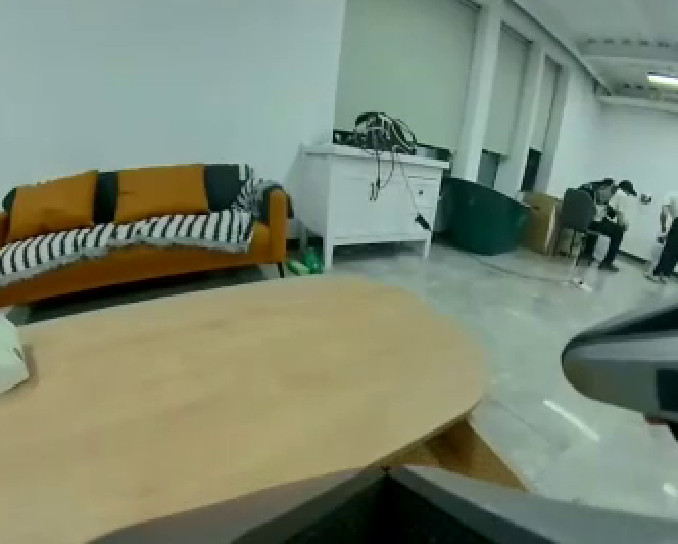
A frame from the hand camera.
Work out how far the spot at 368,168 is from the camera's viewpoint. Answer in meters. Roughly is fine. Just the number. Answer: 2.0
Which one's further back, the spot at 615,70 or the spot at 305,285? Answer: spot at 615,70
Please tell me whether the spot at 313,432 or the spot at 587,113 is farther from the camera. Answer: spot at 587,113
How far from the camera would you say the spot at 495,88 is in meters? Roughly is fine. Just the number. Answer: 2.9
